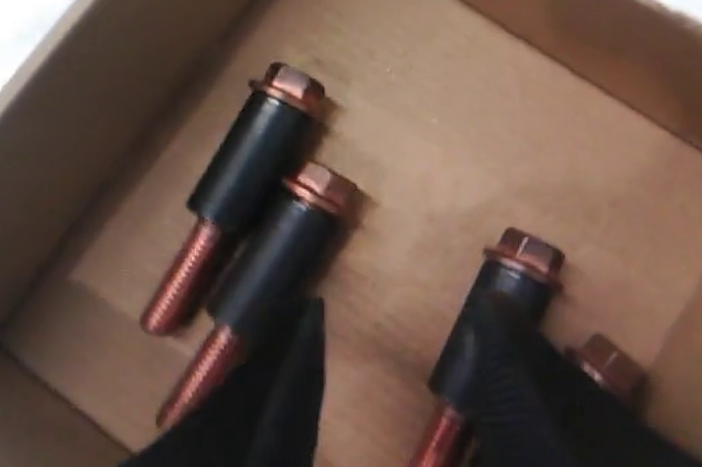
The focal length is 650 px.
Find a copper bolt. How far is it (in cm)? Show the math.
Location: (221, 352)
Opposite edges: (156, 422), (237, 335)
Size in the image = sqrt((237 - 156)**2 + (422 - 335)**2) = 119 px
Real size ~ 2.8 cm
Distance from the camera = focal length * real size / size in the image = 650 * 2.8 / 119 = 15.3 cm
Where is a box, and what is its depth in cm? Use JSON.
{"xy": [506, 86], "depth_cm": 17.3}
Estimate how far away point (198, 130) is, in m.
0.176
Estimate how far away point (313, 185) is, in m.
0.160
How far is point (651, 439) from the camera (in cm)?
7.4
